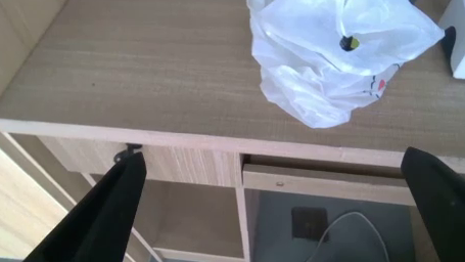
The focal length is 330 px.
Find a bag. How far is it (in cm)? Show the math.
Location: (333, 47)
Edge pixels: (254, 57), (415, 57)
Apparent size = 415 - 254 = 161 px
Real size: about 16.6 cm
Distance = focal length * real size / apparent size = 330 * 16.6 / 161 = 34.0 cm
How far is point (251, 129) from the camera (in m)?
0.381
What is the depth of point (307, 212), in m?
1.053
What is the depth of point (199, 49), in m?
0.456
